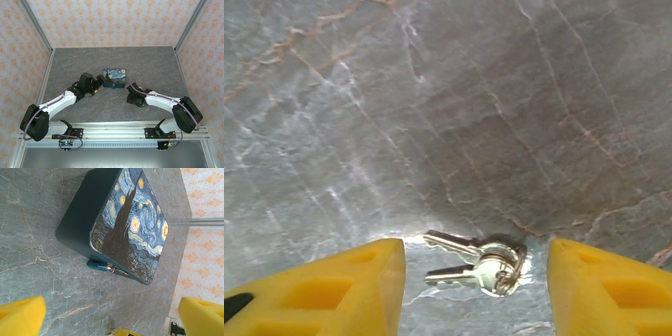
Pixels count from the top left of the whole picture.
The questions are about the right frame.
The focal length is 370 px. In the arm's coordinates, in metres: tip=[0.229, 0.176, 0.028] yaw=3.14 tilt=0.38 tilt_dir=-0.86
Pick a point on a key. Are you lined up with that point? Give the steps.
Key: at (451, 243)
Going straight down, the gripper lands at: (489, 229)
Offset right in the picture: about -0.011 m
Offset up in the picture: about -0.006 m
Picture right, in the arm's axes = (cos(yaw), sin(yaw)) = (cos(3.14), sin(3.14)) = (-1.000, 0.002)
Picture up, in the arm's axes = (-sin(yaw), cos(yaw)) = (-0.002, -1.000)
Move = offset right * picture right + offset up * picture up = -0.011 * (-1.000, 0.002) + (-0.006) * (-0.002, -1.000) = (0.011, 0.006) m
Target = tip + move = (0.229, 0.176) + (0.011, 0.006) = (0.240, 0.182) m
Length of the move = sqrt(0.011^2 + 0.006^2) = 0.013 m
Lined up (within 0.02 m)? 0.013 < 0.02, so yes
